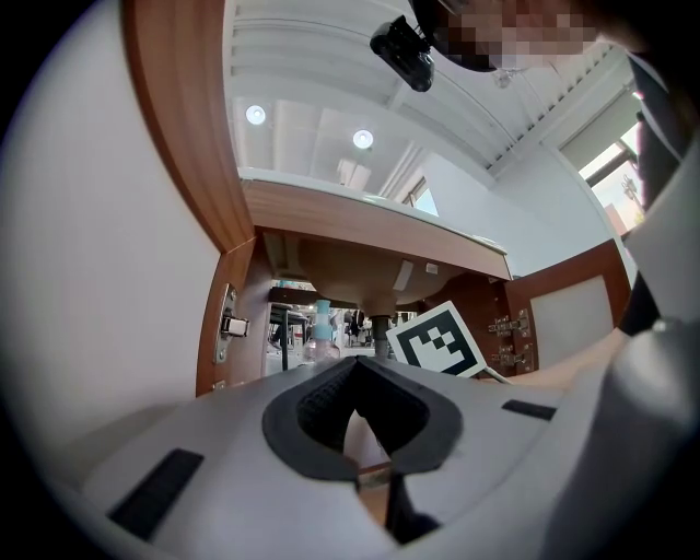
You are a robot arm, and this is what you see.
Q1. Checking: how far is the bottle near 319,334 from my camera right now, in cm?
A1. 20.6 cm

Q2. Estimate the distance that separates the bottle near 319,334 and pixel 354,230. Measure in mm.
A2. 139 mm

